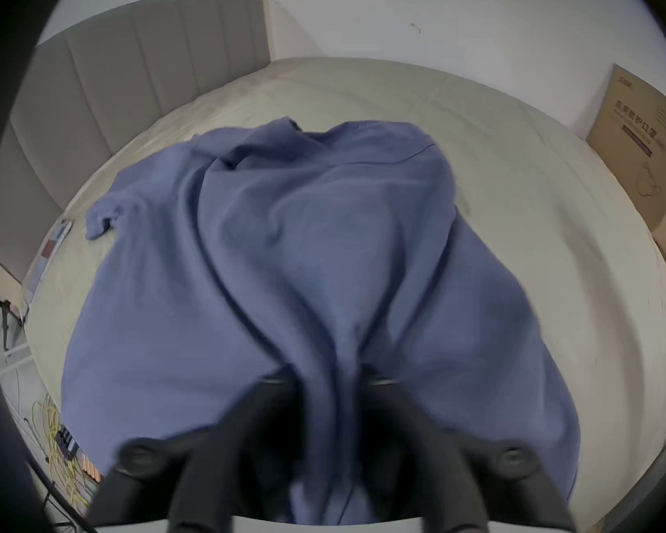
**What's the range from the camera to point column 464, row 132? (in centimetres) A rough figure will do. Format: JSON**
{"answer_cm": 27}

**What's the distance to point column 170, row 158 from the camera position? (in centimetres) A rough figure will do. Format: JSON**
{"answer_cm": 24}

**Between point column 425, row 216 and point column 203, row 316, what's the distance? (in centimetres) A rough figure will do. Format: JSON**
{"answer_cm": 19}

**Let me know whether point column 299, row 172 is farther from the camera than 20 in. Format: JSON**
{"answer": false}

